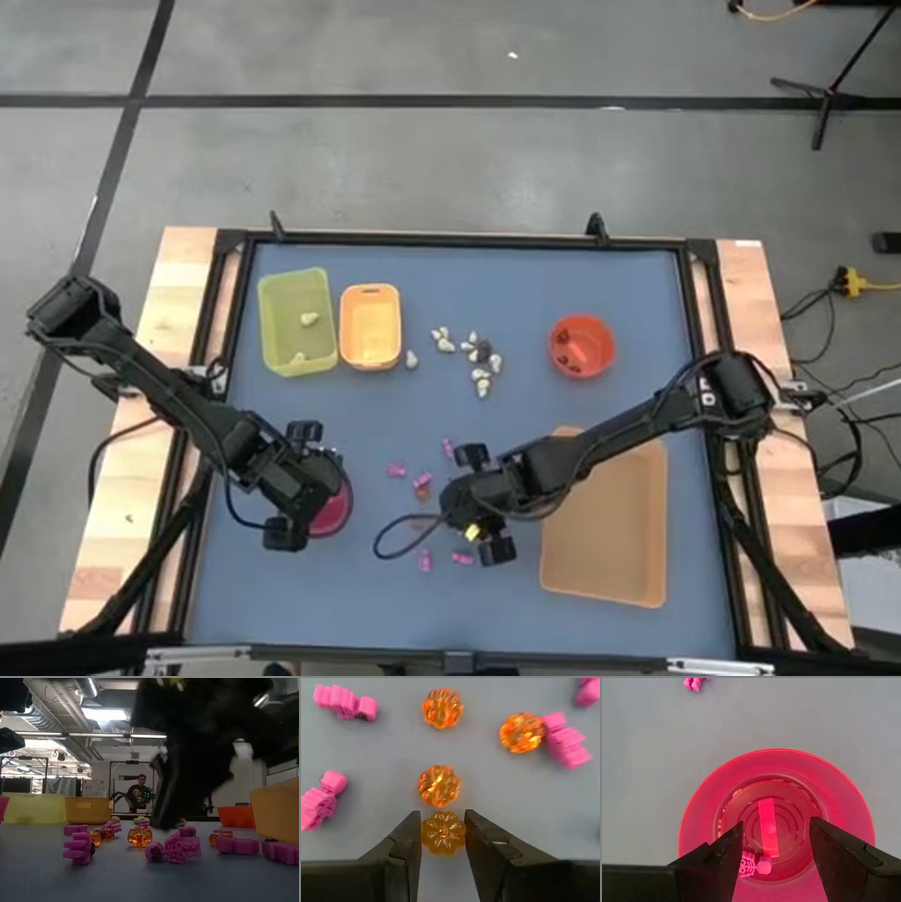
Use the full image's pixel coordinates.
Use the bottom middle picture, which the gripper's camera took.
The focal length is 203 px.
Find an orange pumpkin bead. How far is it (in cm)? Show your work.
Pixel: (443, 832)
Edge pixels: (444, 811), (444, 854)
Apparent size = 854 - 811 = 43 px
Real size ≈ 2.1 cm
Distance = focal length * real size / apparent size = 203 * 2.1 / 43 = 9.9 cm
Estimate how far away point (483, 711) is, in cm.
12.5
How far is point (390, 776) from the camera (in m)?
0.119
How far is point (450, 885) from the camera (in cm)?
11.1
